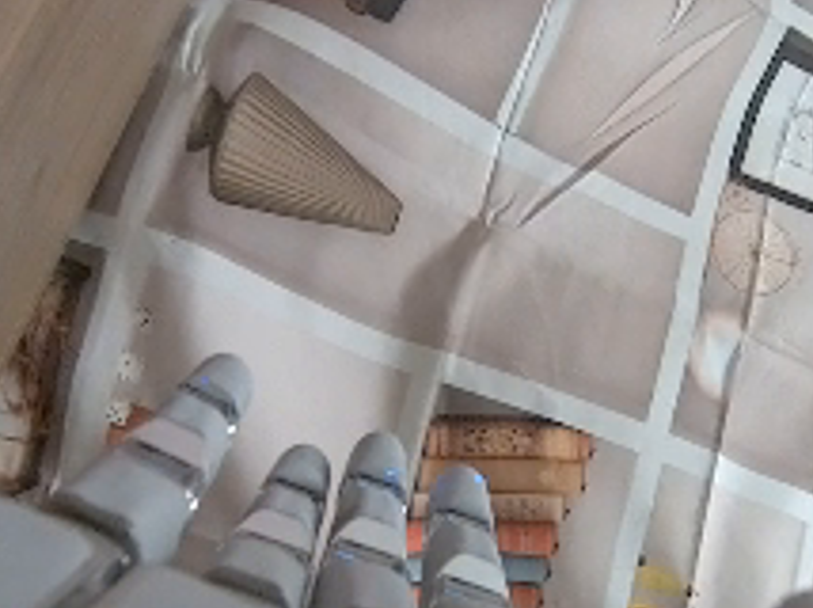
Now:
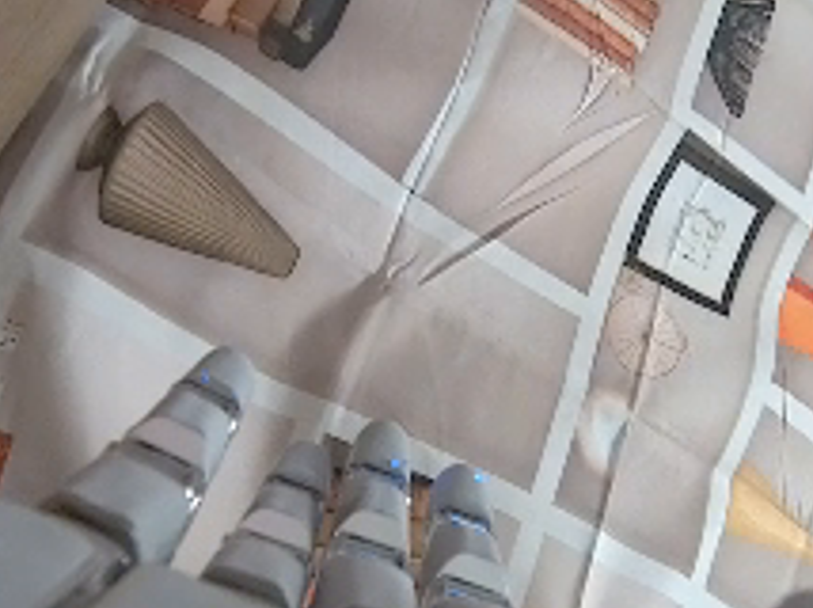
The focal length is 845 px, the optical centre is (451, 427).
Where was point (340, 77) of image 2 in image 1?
[426, 23]
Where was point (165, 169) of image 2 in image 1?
[267, 139]
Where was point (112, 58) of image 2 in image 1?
[208, 36]
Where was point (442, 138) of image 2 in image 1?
[533, 71]
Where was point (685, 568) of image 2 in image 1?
[809, 485]
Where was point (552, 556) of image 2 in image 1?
[672, 484]
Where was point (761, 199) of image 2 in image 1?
out of view
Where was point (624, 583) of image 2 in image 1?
[747, 505]
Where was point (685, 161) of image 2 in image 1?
[788, 62]
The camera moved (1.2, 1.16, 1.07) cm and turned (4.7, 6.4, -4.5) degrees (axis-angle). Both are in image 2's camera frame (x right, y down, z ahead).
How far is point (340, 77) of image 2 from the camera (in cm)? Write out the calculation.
Same point in image 1: (426, 23)
Lens distortion: small, but non-square pixels can throw off triangulation
Depth by eye ≈ 55.4 cm
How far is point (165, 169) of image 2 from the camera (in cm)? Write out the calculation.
Same point in image 1: (267, 139)
Lens distortion: small, but non-square pixels can throw off triangulation
Depth by eye ≈ 50.1 cm
